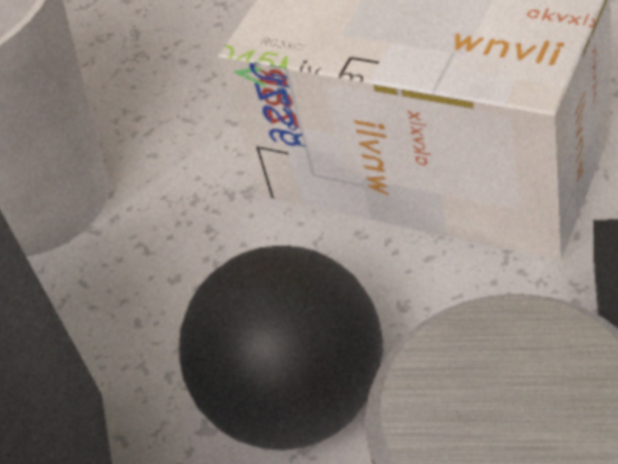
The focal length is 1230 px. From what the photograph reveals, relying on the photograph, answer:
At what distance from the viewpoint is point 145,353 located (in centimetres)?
45.5

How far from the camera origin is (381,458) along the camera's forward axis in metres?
0.270

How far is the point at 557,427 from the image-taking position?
0.265 metres

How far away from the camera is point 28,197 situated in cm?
47.1

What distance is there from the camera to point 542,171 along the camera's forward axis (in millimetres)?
415

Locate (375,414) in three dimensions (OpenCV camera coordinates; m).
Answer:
(0.015, 0.041, 0.277)

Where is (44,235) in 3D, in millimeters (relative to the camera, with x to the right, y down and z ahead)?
(-104, 1, 490)

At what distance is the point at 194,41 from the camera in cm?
57.0

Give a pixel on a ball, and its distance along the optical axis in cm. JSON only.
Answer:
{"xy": [280, 347], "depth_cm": 37.1}

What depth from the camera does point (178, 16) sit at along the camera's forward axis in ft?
1.919

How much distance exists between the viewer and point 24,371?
1.121 ft
